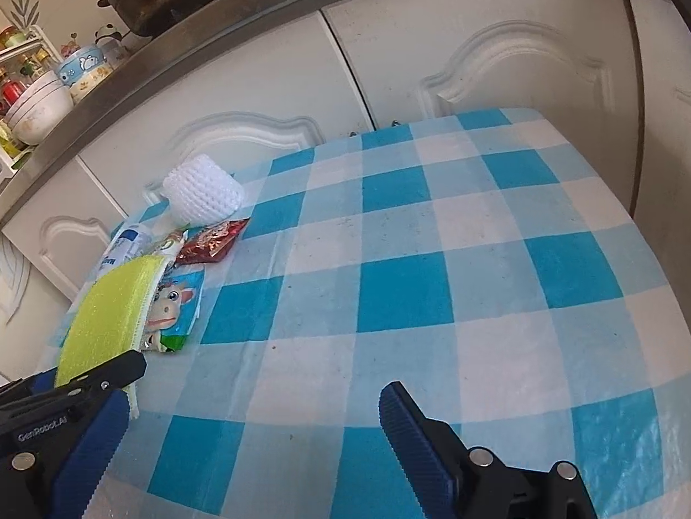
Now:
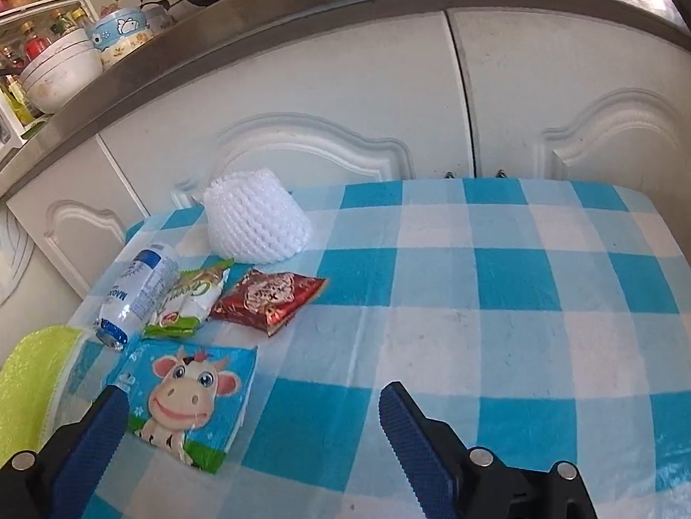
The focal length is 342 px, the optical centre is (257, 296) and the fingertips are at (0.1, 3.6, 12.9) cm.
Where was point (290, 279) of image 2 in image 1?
[227, 224]
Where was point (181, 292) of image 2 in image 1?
[154, 250]
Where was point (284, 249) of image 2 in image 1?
[225, 209]
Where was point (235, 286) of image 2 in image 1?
[191, 238]
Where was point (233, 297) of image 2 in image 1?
[189, 244]
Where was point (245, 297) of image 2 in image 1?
[196, 241]
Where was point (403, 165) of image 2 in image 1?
[315, 134]
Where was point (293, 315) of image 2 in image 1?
[230, 246]
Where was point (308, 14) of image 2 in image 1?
[230, 31]
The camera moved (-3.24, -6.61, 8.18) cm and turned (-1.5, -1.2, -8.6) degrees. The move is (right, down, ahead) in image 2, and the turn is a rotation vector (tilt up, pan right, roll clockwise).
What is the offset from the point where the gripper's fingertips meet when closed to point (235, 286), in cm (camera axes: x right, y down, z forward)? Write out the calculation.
In image 1: (191, 238)
Lens distortion: small
With the camera's turn undone = (191, 238) rotated by (1.5, 1.2, 8.6) degrees = (208, 220)
Shift in y = 220 - 286 = -66 px
Pixels from centre = 220 - 296 = -76 px
Depth = (focal length * move down - pixels from centre * move ahead) / shift = (342 * (-6.61) - (-76) * 8.18) / (-66) = (-2260.62 - (-621.68)) / (-66) = -1638.94 / (-66) = 24.8 cm
Right of the camera = (x - centre x) * depth / focal length = (235 - 257) * 24.8 / 342 = -1.6 cm
Down from the camera = (y - centre y) * depth / focal length = (286 - 296) * 24.8 / 342 = -0.7 cm
From the fingertips = (right, down, depth) - fingertips = (-1.6, -0.7, 24.8) - (0.1, 3.6, 12.9) = (-1.7, -4.3, 11.9) cm
Is that point where the fingertips would close? no
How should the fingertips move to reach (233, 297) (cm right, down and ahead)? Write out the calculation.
In image 1: (189, 244)
Lens distortion: small
With the camera's turn undone = (189, 244) rotated by (1.5, 1.2, 8.6) degrees = (205, 226)
Shift in y = 226 - 297 = -71 px
Pixels from centre = 226 - 296 = -70 px
Depth = (focal length * move down - pixels from centre * move ahead) / shift = (342 * (-6.61) - (-70) * 8.18) / (-71) = (-2260.62 - (-572.6)) / (-71) = -1688.02 / (-71) = 23.8 cm
Right of the camera = (x - centre x) * depth / focal length = (233 - 257) * 23.8 / 342 = -1.7 cm
Down from the camera = (y - centre y) * depth / focal length = (297 - 296) * 23.8 / 342 = 0.1 cm
From the fingertips = (right, down, depth) - fingertips = (-1.7, 0.1, 23.8) - (0.1, 3.6, 12.9) = (-1.8, -3.5, 10.9) cm
Is that point where the fingertips would close? no
